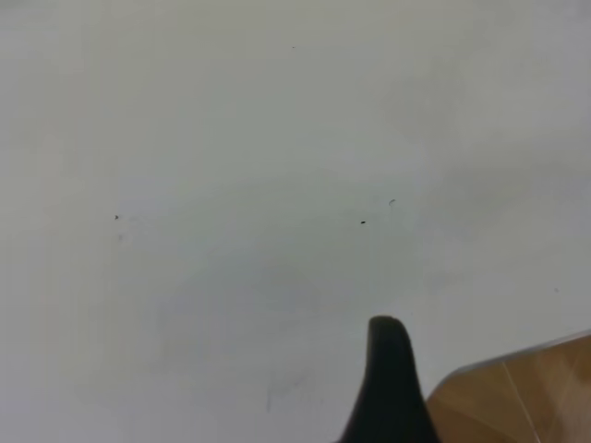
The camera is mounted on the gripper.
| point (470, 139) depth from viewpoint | 19.7 inches |
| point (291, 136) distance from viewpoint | 20.2 inches |
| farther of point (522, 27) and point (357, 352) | point (522, 27) |
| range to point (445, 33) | 21.9 inches |
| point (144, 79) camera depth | 21.8 inches |
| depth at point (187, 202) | 19.3 inches |
